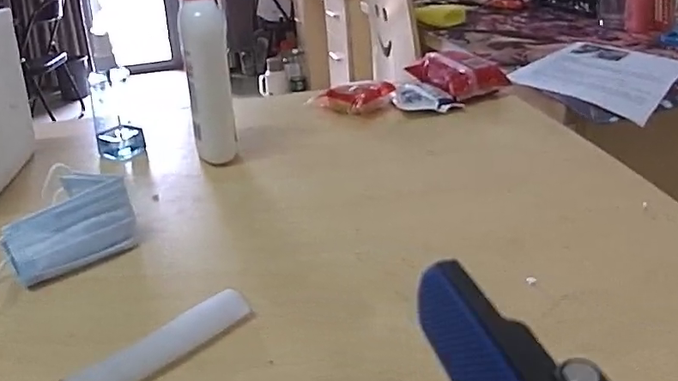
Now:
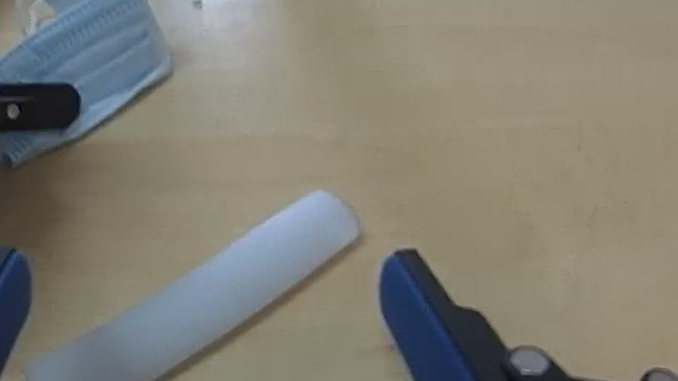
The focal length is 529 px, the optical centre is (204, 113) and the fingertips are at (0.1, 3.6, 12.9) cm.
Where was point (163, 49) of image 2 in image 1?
[135, 225]
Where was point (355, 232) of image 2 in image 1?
[248, 310]
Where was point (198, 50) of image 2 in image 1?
[157, 226]
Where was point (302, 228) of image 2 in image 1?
[218, 306]
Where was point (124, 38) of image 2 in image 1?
[110, 216]
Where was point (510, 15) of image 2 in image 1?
[373, 187]
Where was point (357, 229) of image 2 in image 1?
[249, 309]
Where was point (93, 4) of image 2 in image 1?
[91, 193]
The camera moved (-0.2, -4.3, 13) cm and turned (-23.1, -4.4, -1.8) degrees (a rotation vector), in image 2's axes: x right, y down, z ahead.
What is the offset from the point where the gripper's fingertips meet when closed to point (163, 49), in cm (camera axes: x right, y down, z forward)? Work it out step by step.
Match in image 1: (135, 225)
Lens distortion: too large to triangulate
Estimated depth ≈ 22.8 cm
Right of the camera = (x − centre x) × depth / focal length = (163 − 204) × 22.8 / 529 = -1.8 cm
Down from the camera = (y − centre y) × depth / focal length = (49 − 113) × 22.8 / 529 = -2.8 cm
Offset = (right, down, depth) − fingertips = (-1.8, -2.8, 22.8) − (0.1, 3.6, 12.9) = (-1.9, -6.4, 9.9) cm
Is that point where the fingertips would close? no
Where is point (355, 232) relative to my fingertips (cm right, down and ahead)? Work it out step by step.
Match in image 1: (248, 310)
Lens distortion: too large to triangulate
Estimated depth ≈ 15.5 cm
Right of the camera ≈ 4.7 cm
Down from the camera ≈ 3.7 cm
Offset = (right, down, depth) − fingertips = (4.7, 3.7, 15.5) − (0.1, 3.6, 12.9) = (4.6, 0.1, 2.6) cm
Is that point where the fingertips would close? no
